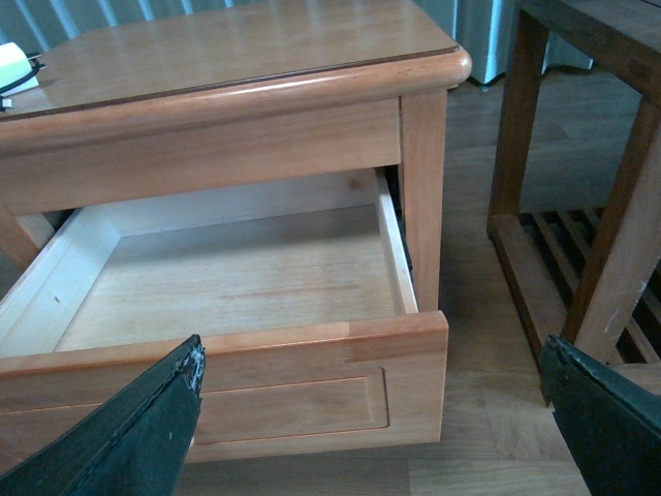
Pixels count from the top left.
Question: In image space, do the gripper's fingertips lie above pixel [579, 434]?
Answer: Yes.

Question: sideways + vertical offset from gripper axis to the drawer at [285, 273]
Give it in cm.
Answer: You'd move 5.8 cm left and 17.3 cm down.

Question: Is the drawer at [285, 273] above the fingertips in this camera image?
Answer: Yes.

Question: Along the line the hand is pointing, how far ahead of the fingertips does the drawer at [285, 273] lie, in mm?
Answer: The drawer at [285, 273] is 299 mm ahead.

